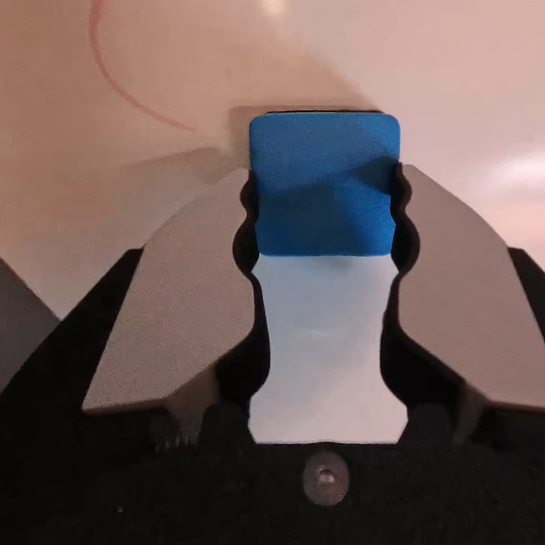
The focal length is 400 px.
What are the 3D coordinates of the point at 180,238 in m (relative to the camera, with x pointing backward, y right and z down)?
(-0.099, -0.021, -0.009)

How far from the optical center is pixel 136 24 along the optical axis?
0.454ft

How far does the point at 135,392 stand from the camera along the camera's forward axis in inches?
2.80

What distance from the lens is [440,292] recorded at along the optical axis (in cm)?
7.9

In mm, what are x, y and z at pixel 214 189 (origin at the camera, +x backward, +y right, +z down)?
(-115, -16, -25)

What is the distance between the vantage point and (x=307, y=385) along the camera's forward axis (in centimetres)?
18.9

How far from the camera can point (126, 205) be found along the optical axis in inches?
6.56

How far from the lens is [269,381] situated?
190 mm

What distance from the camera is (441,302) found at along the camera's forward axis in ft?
0.253

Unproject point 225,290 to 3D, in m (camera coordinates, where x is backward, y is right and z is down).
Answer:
(-0.085, -0.009, 0.002)

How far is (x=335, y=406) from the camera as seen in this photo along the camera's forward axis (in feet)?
0.626

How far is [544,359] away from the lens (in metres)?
0.066
